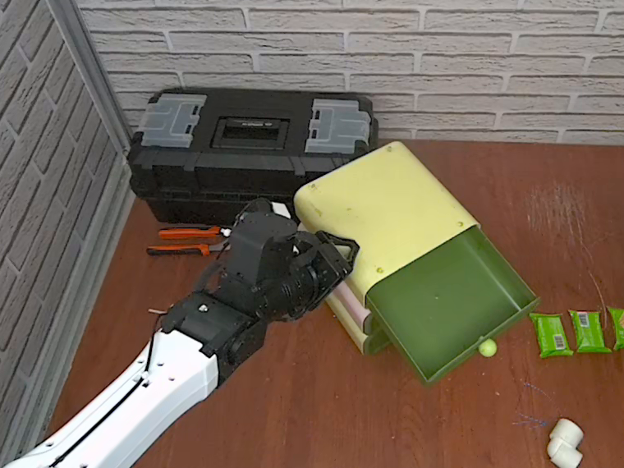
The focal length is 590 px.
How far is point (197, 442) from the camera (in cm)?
85.6
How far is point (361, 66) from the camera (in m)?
1.125
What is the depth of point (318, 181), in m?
0.868
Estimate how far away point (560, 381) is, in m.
0.923
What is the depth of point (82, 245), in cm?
111.6
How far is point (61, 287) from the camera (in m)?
1.043
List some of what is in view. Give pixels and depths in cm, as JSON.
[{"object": "black plastic toolbox", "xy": [195, 156], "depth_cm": 97.2}, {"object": "white plastic pipe elbow", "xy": [566, 438], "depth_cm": 83.6}]
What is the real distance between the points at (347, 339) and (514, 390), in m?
0.269
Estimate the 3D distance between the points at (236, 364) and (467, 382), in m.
0.445
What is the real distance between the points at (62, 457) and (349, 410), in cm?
50.4
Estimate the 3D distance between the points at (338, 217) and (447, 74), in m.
0.451
